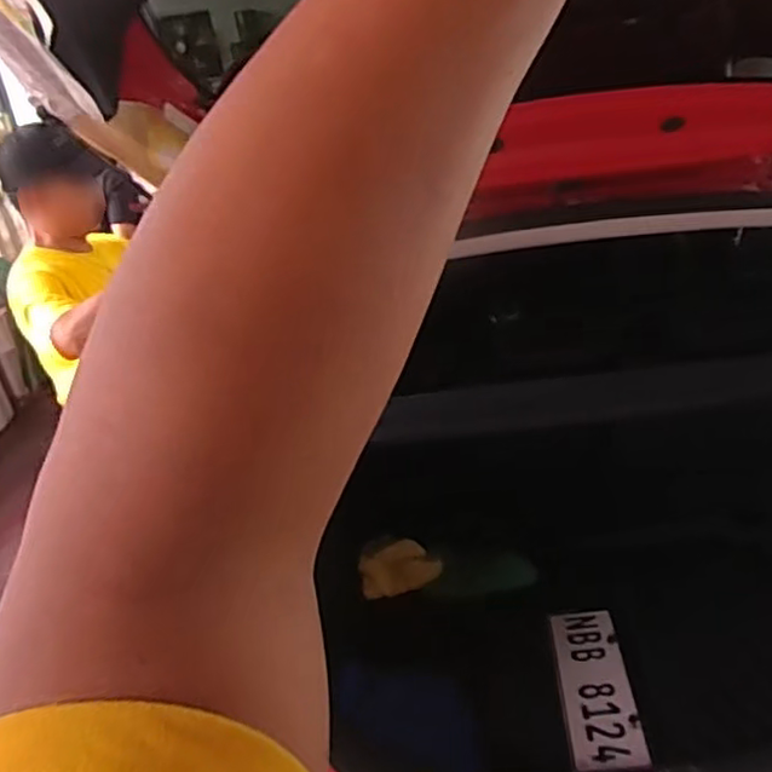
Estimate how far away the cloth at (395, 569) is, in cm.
166.0
